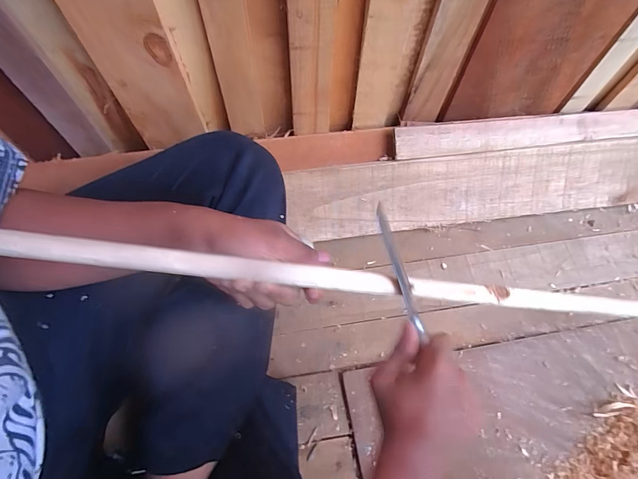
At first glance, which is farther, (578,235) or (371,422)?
(578,235)

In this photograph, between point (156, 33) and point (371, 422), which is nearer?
point (156, 33)

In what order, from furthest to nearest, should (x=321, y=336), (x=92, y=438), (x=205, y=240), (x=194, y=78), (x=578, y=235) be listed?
(x=578, y=235) > (x=321, y=336) > (x=194, y=78) > (x=92, y=438) > (x=205, y=240)

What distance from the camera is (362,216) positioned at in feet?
1.958

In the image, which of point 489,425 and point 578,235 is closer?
point 489,425

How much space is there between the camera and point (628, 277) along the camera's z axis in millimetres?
606

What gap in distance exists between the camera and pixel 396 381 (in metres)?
0.324

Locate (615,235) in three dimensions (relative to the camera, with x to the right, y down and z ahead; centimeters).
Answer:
(54.3, -0.6, 63.7)

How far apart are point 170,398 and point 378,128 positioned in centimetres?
47.8

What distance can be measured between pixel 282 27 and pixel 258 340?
1.234ft

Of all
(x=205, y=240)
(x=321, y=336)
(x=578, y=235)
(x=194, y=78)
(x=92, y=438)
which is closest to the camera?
(x=205, y=240)

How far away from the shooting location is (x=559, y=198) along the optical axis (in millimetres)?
628

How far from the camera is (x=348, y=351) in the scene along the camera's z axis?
1.816ft

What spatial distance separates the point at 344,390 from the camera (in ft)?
1.719

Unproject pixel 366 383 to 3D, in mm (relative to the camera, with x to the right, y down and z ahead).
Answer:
(71, 209, 520)

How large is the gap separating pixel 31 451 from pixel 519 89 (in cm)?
72.2

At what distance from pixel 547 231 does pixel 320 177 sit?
42.5 cm

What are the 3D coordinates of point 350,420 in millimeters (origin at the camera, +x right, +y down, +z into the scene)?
(47, 258, 511)

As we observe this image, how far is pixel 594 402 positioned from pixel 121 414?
0.640m

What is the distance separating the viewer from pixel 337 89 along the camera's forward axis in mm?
513

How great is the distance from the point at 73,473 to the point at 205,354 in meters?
0.161

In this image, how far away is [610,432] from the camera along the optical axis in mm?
494

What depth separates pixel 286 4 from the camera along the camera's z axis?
396 mm
